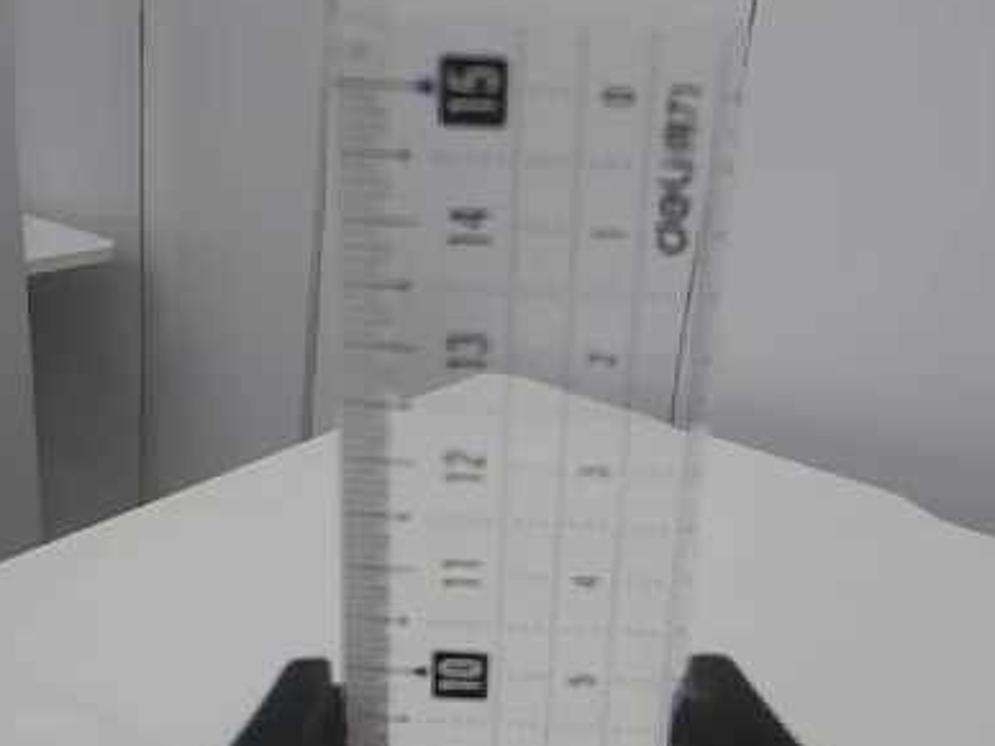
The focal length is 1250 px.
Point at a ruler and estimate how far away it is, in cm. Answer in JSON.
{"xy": [534, 170], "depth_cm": 9.8}
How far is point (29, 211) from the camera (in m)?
1.838
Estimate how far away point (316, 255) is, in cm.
142.2
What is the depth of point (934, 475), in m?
1.036
